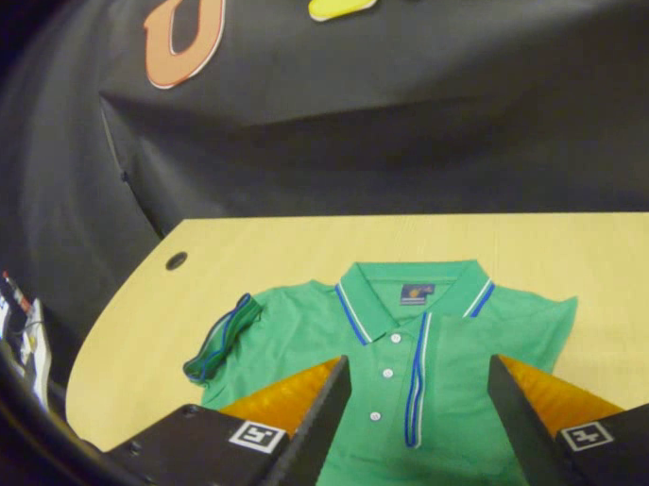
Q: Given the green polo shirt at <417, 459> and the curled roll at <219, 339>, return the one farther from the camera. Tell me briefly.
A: The curled roll is the farther one.
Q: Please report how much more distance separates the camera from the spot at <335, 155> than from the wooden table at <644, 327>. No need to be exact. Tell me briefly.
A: I'd say 312 millimetres.
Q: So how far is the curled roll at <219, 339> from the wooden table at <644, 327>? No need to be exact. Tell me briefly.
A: My estimate is 443 millimetres.
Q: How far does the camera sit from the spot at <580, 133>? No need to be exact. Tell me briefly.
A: The spot at <580, 133> sits about 248 millimetres away.
